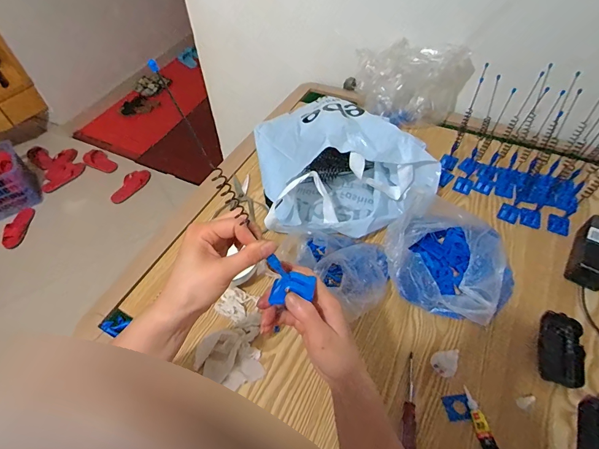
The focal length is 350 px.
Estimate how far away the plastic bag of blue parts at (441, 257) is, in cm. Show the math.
Endpoints: (386, 228), (512, 292)
Physical span ≈ 24.1 cm
Span in the image = √((512 − 386)² + (292 − 228)²) = 141 px
Depth = focal length × physical span ÷ span in the image = 350 × 24.1 ÷ 141 = 59.8 cm
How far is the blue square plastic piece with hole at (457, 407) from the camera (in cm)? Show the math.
Endpoints: (444, 409), (470, 409)
Physical span ≈ 3.8 cm
Span in the image = 470 − 444 = 26 px
Depth = focal length × physical span ÷ span in the image = 350 × 3.8 ÷ 26 = 51.2 cm
